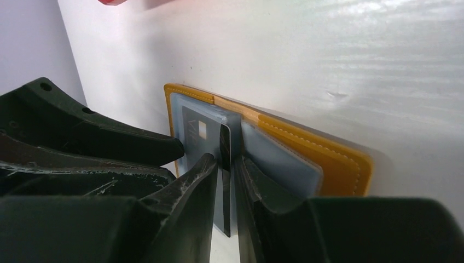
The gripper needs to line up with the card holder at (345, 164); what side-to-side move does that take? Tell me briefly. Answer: Roughly 5 cm right.
